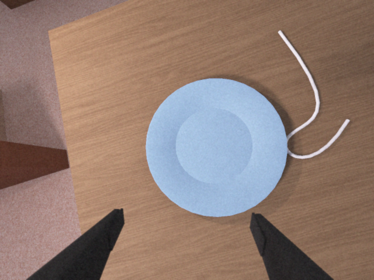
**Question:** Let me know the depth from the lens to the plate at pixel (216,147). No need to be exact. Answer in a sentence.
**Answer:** The photo places the plate at pixel (216,147) at a depth of 0.29 m.

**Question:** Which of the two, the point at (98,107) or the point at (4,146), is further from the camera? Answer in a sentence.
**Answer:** Comparing the point at (4,146) and the point at (98,107), the more distant object is the point at (4,146).

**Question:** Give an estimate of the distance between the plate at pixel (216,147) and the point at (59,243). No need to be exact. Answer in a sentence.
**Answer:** The segment joining the plate at pixel (216,147) and the point at (59,243) has a length of 1.45 m.

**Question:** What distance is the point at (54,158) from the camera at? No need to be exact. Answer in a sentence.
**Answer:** The depth at the point at (54,158) is 1.20 m.

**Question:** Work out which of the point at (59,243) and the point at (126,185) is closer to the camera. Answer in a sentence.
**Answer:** Of the point at (59,243) and the point at (126,185), nearest the camera position is the point at (126,185).

